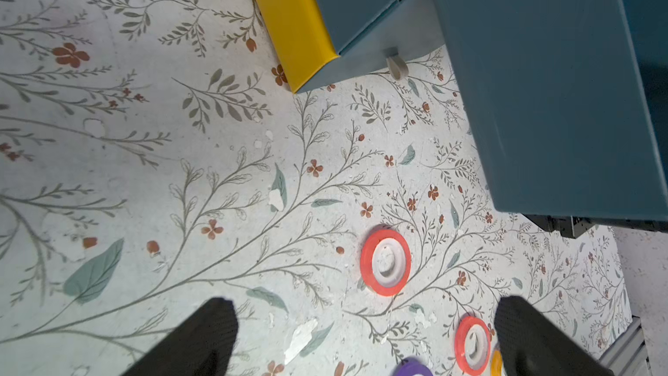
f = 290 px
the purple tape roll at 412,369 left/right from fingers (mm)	36 to the right
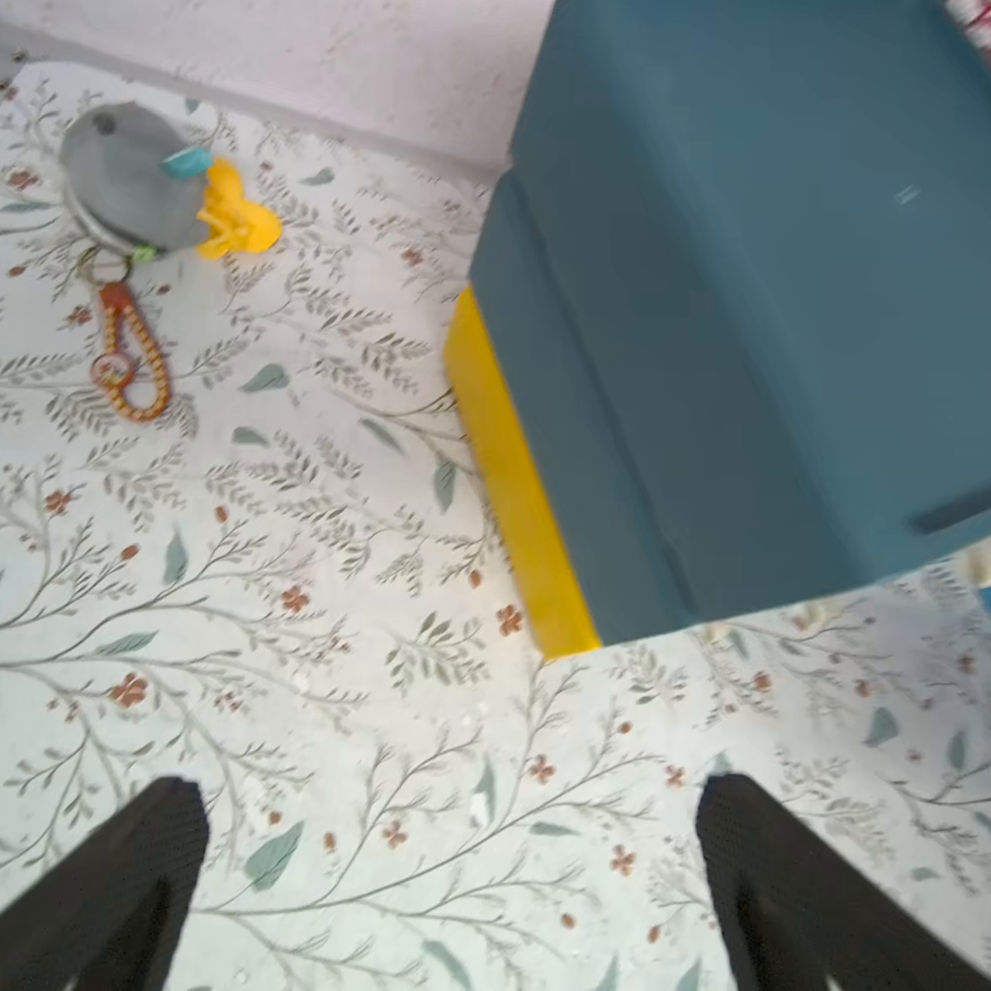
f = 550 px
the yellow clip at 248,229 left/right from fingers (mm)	147 to the left
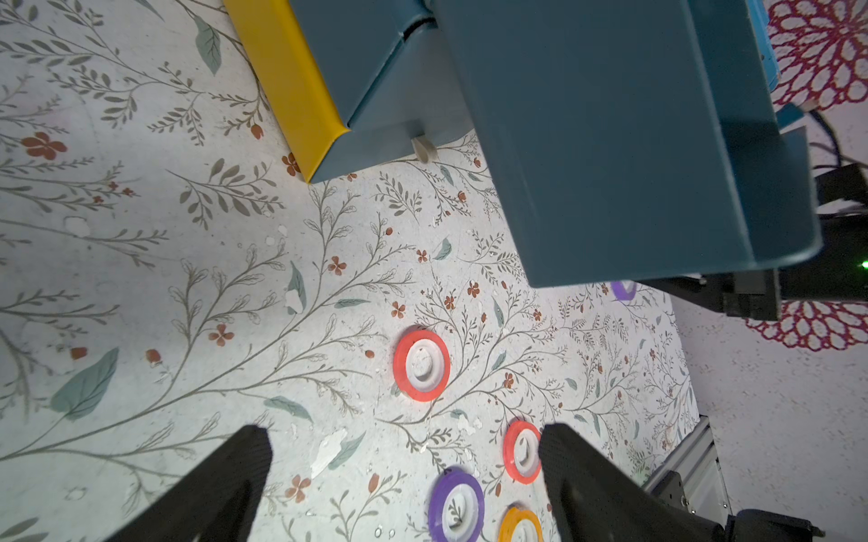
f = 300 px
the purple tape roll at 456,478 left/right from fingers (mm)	37 to the right
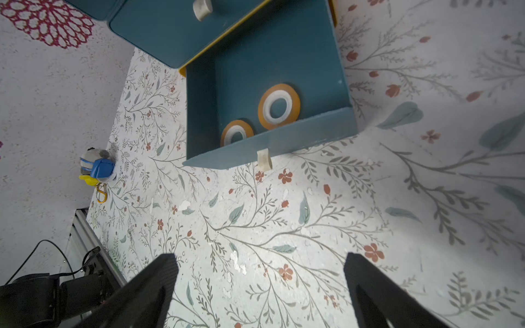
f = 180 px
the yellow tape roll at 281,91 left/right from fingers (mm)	24 to the right
